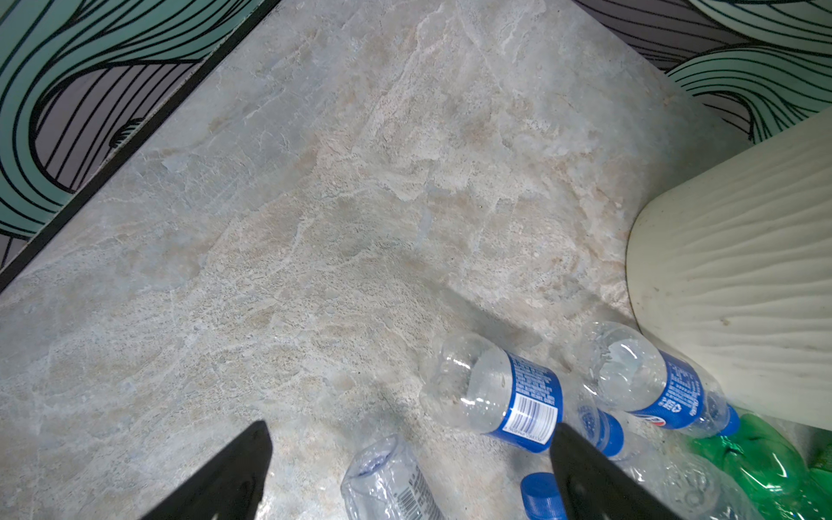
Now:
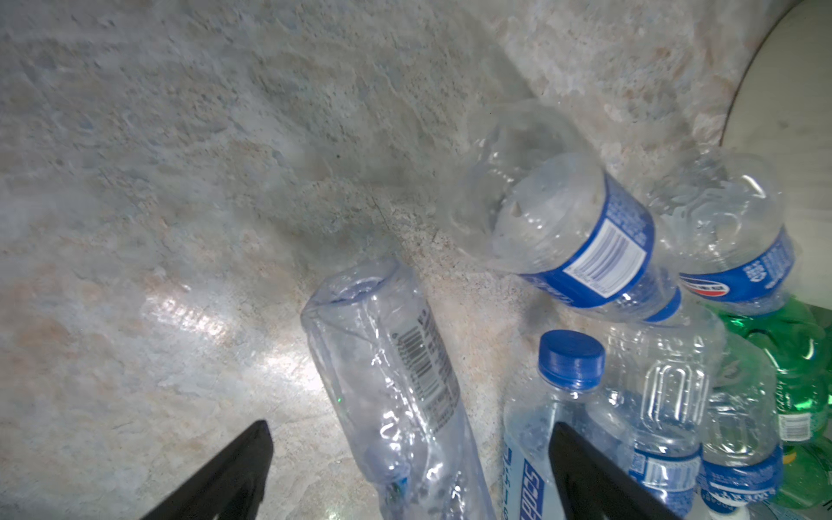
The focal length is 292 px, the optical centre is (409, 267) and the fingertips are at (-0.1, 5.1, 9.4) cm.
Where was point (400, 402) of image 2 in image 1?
out of view
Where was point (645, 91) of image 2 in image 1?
[552, 284]
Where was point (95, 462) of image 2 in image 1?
out of view
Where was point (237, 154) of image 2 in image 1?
[304, 385]
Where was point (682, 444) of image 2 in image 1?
out of view
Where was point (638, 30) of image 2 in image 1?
[534, 254]
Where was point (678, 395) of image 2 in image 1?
out of view
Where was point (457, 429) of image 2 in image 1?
out of view
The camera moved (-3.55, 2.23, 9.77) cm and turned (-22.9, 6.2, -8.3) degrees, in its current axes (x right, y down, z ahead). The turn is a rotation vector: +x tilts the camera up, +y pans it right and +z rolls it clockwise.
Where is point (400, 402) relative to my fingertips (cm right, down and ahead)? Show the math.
Same point in image 1: out of view, so can't triangulate
Estimated depth ≈ 10.9 cm
Right of the camera ≈ -0.3 cm
Down from the camera ≈ 4.7 cm
From the fingertips = (right, down, depth) - fingertips = (-0.3, 4.7, 10.9) - (-0.1, 5.1, 9.4) = (-0.2, -0.4, 1.5) cm
Between the fingers? no
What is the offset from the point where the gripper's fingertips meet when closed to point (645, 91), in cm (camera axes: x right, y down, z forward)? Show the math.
Same point in image 1: (552, 284)
Lens distortion: small
Without the rotation = (552, 284) rotated by (22.9, -6.2, 8.3) degrees = (524, 184)
Disparity in x = 524 - 645 = -121 px
Pixels from centre = 524 - 409 = 115 px
Depth = (focal length · move right - pixels from centre · move ahead) / disparity = (292 · (-3.55) - 115 · 9.77) / (-121) = (-1036.6 - 1123.55) / (-121) = -2160.15 / (-121) = 17.9 cm
Right of the camera ≈ 14.5 cm
Down from the camera ≈ -10.2 cm
From the fingertips = (right, down, depth) - fingertips = (14.5, -10.2, 17.9) - (-0.1, 5.1, 9.4) = (14.6, -15.3, 8.5) cm
Between the fingers? no
